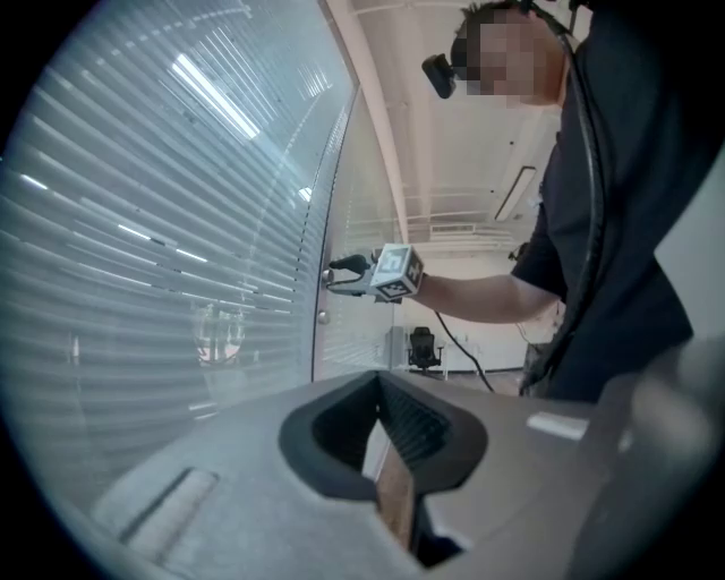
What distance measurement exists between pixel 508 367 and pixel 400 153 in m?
4.338

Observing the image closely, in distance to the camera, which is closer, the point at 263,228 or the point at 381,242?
the point at 263,228

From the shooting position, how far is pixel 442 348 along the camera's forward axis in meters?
2.999

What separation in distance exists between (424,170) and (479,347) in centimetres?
334.4

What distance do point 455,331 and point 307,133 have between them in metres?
3.595

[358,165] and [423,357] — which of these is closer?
[358,165]

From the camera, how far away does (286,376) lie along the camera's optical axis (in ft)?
0.936

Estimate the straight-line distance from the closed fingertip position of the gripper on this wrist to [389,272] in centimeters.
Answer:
19.0

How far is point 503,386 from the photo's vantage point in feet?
7.163

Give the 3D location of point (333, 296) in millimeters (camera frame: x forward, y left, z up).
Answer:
(455, 90, -24)

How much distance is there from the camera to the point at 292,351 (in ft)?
1.015

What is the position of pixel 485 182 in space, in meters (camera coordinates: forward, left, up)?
(2.261, -1.971, 1.743)

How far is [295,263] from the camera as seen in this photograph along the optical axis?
330 mm

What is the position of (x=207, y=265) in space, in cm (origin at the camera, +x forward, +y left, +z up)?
(17.1, 20.2, 2.7)

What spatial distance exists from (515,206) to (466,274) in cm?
167.3

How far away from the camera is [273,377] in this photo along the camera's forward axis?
25.8 centimetres

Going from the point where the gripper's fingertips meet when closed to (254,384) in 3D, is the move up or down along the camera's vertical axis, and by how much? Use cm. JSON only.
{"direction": "down", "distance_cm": 10.1}

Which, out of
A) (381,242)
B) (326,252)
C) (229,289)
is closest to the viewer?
(229,289)

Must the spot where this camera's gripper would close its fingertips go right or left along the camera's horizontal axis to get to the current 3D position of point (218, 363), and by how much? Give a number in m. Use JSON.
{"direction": "left", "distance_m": 0.205}

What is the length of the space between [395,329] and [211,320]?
153.8cm

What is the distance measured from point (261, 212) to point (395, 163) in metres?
2.615

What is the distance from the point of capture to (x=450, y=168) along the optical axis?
7.143 feet

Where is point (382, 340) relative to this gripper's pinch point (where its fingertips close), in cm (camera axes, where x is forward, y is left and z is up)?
(93.4, -8.7, -28.1)

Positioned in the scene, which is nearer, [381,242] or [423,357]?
[381,242]

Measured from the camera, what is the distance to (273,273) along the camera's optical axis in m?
0.278

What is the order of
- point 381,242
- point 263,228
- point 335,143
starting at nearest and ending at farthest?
point 263,228 → point 335,143 → point 381,242

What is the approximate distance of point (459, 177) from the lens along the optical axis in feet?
7.557
